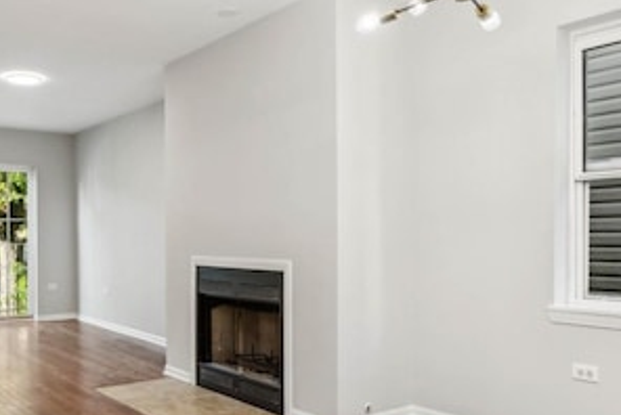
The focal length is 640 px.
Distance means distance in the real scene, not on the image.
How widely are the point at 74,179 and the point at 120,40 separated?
4678 millimetres

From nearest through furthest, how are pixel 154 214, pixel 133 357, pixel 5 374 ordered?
pixel 5 374, pixel 133 357, pixel 154 214

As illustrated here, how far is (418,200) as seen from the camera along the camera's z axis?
14.6 feet

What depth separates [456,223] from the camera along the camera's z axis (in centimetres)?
424

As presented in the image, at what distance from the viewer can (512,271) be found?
3960 millimetres

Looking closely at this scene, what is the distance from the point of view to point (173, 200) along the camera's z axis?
5.46 metres

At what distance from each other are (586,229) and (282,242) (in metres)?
1.77

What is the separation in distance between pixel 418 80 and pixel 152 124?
391 cm

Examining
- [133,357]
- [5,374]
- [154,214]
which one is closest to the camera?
[5,374]

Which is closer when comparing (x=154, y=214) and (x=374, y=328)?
(x=374, y=328)

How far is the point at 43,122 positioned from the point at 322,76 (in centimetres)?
548

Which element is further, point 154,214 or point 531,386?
point 154,214

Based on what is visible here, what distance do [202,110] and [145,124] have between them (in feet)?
8.57

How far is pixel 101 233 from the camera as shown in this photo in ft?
27.4

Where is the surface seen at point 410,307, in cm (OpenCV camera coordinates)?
(63, 67, 441)

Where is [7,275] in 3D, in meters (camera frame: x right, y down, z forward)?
(-4.33, 0.97, 8.58)

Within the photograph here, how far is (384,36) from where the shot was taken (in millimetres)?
4336

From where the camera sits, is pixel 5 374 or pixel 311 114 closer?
pixel 311 114

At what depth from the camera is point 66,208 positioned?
9.01 m

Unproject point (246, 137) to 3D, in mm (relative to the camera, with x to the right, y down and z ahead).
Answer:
(-485, -507, 4699)

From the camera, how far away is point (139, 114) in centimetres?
764

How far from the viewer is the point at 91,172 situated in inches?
341

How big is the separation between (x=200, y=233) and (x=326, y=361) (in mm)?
1650
